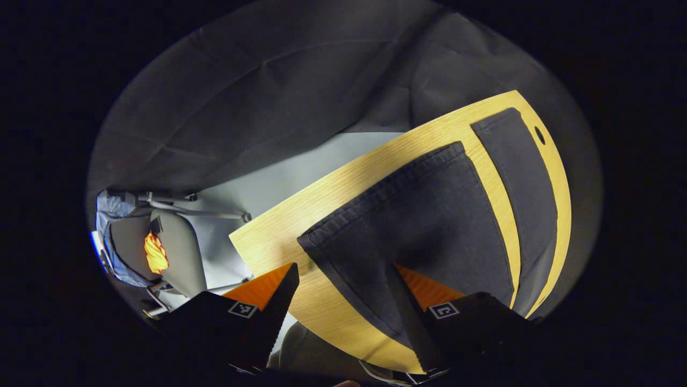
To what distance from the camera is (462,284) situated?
15.0 cm

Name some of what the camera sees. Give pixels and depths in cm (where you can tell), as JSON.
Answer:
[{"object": "pale floor", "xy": [279, 177], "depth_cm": 85.2}, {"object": "chair", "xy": [161, 252]}]

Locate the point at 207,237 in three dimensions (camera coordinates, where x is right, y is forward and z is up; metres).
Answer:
(-0.935, 0.898, -0.317)

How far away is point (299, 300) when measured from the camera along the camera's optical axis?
6.37 inches

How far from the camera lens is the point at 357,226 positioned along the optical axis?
0.522ft

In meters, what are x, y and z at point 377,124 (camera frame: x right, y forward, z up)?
(0.173, 0.759, 0.403)

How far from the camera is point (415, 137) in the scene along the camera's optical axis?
0.168 meters

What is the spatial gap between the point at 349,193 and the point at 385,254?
7.7 cm

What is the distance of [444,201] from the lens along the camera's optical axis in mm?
159

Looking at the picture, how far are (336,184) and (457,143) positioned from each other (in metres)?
0.153

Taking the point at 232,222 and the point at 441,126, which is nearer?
the point at 441,126

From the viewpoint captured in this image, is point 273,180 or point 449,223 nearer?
point 449,223

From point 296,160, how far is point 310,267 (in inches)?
30.24

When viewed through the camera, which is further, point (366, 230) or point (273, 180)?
point (273, 180)

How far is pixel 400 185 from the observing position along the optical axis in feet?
0.525

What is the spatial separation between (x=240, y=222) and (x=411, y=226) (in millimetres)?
999

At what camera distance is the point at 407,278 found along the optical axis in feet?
0.366

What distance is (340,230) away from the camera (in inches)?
6.25
